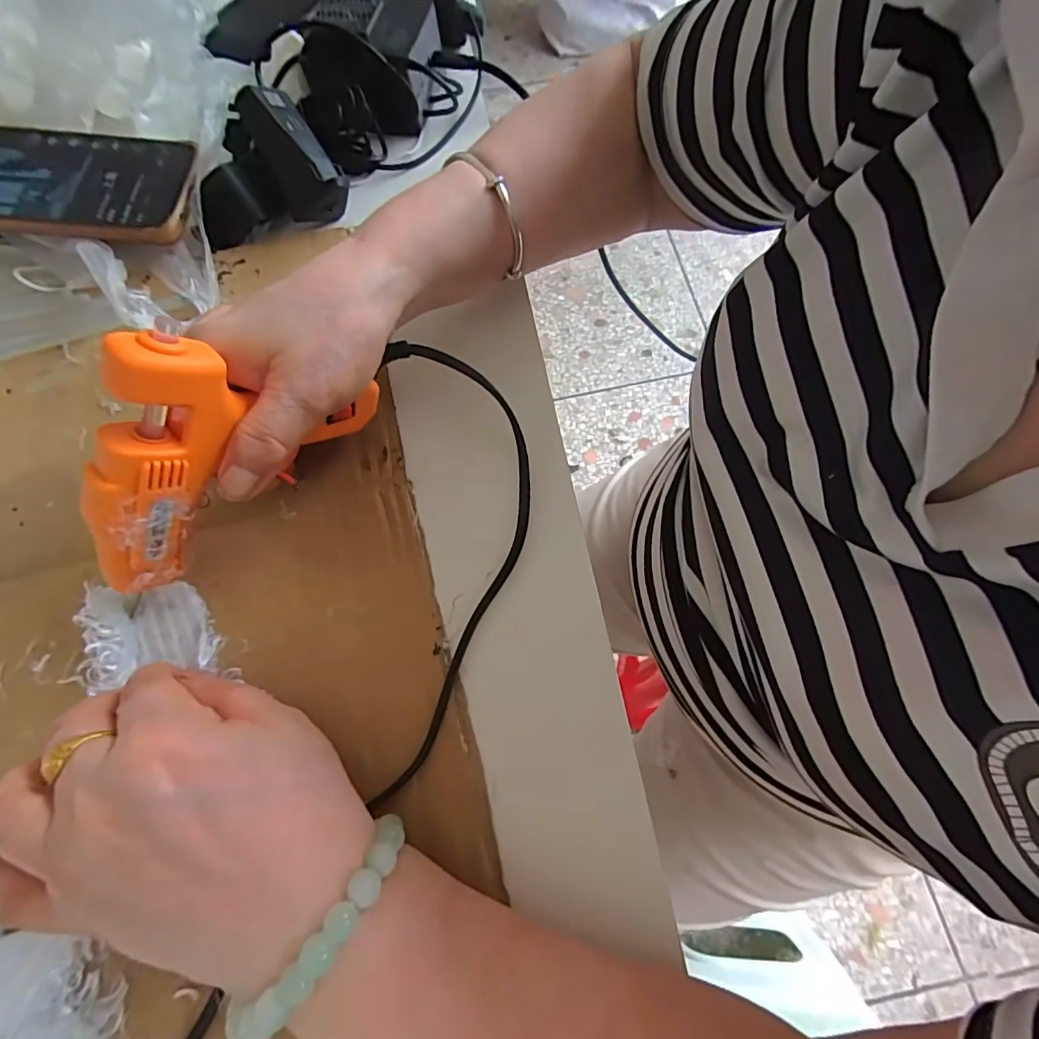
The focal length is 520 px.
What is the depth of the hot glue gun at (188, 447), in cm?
21.0
